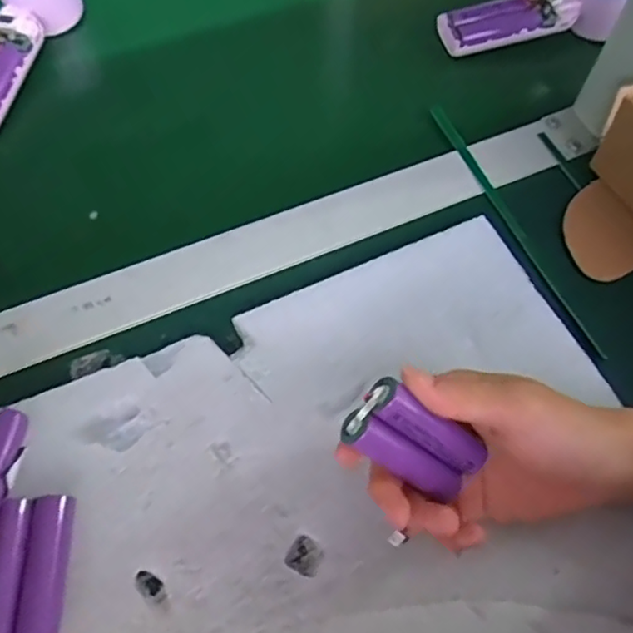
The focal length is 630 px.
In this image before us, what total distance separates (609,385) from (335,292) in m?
0.167

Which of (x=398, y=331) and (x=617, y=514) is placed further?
(x=398, y=331)

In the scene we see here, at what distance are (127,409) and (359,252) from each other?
6.74 inches

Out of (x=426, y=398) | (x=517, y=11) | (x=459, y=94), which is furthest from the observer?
(x=459, y=94)

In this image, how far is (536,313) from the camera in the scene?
0.378 m

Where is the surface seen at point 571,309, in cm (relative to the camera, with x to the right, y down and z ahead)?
(15.7, -0.5, 38.8)

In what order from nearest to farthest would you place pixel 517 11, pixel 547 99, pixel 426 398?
pixel 426 398
pixel 517 11
pixel 547 99

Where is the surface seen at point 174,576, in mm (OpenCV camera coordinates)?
(-69, 126, 315)

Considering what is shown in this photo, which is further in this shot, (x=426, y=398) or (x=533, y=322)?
(x=533, y=322)

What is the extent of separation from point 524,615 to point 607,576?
0.160 feet

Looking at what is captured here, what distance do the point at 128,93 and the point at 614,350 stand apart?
422 millimetres

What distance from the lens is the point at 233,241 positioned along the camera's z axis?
0.409m

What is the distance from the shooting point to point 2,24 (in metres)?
0.460

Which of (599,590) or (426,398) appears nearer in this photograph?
(426,398)

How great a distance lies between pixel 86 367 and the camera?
36.9 centimetres

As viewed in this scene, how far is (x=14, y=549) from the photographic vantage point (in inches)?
11.84

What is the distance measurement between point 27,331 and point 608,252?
1.210 feet

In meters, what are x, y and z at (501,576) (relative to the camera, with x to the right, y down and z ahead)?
(0.090, 0.127, 0.312)

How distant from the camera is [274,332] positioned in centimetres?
37.3

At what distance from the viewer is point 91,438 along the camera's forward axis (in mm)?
341

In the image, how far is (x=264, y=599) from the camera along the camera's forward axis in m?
0.310

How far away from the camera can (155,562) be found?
318 mm

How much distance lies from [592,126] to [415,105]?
0.290 m
